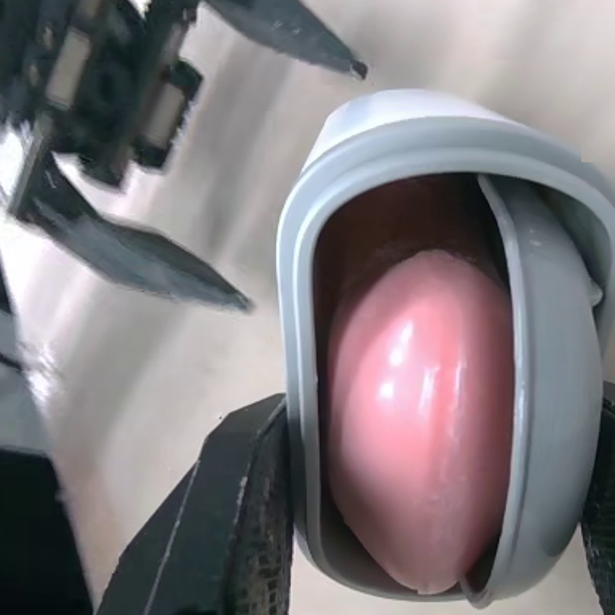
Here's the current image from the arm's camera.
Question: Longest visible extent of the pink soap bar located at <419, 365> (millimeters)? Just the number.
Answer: 39

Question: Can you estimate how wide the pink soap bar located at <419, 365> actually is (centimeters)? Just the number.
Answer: 2.2

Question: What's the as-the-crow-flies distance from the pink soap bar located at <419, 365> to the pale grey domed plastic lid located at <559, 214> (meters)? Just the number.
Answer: 0.030

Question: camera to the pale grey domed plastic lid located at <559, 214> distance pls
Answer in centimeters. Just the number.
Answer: 8.1

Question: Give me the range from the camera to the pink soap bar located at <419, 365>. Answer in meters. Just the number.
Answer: 0.066

